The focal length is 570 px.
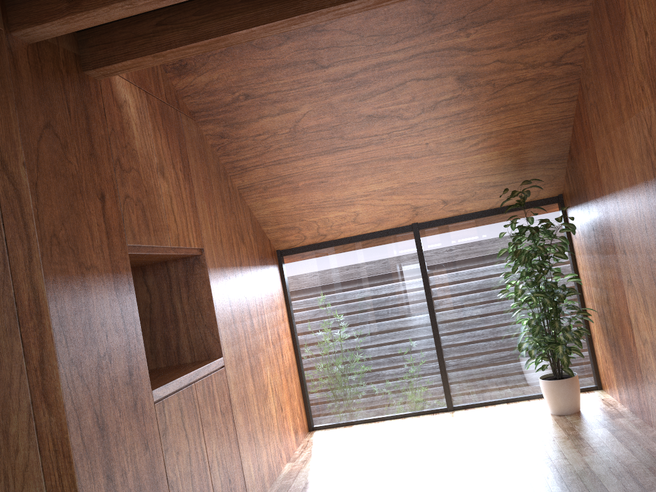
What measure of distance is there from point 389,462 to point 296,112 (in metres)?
2.33

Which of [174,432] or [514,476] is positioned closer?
[174,432]

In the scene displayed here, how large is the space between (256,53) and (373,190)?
1.47 m

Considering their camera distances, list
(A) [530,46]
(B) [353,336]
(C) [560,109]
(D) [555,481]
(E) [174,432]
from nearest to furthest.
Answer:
(E) [174,432], (D) [555,481], (A) [530,46], (C) [560,109], (B) [353,336]

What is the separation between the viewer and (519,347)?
3.90 meters

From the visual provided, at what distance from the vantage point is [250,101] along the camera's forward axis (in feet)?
11.4

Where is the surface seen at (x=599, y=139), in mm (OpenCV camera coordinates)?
(1562, -651, 3386)

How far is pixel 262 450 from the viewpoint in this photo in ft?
11.9

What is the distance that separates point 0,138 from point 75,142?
327mm

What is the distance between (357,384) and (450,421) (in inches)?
32.9

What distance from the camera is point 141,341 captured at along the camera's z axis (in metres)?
2.44

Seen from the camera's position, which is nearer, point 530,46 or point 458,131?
point 530,46

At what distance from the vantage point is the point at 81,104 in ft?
7.64

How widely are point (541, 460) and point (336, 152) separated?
7.58 ft

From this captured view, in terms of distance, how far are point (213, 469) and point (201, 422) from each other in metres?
0.25

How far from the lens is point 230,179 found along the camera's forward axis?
404 cm

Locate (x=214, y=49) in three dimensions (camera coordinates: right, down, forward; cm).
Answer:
(-52, -85, 240)

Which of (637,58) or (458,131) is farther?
(458,131)

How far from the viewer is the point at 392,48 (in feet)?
10.6

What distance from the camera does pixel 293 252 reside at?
4.86 metres

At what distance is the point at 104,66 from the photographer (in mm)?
2379

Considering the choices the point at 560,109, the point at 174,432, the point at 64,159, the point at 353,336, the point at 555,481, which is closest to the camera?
the point at 64,159

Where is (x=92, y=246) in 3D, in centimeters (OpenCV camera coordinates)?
(-96, -1, 222)
